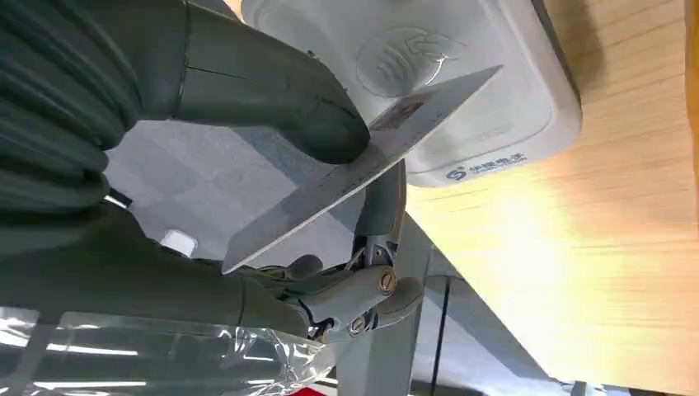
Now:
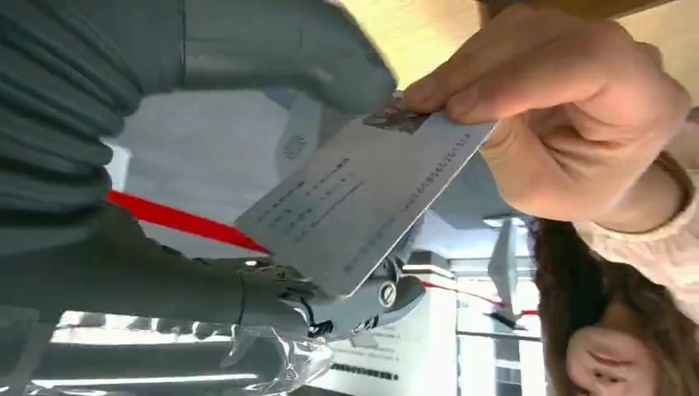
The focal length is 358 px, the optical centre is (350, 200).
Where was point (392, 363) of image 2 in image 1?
out of view
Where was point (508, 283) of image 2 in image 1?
out of view
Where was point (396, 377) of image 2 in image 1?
out of view
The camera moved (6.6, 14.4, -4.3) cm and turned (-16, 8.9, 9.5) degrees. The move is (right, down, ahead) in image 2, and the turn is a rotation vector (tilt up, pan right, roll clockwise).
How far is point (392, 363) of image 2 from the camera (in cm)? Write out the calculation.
Match in image 1: out of view, so can't triangulate
Depth by eye ≈ 437.5 cm
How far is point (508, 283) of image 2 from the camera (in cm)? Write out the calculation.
Match in image 1: out of view, so can't triangulate
Depth by eye ≈ 310.3 cm
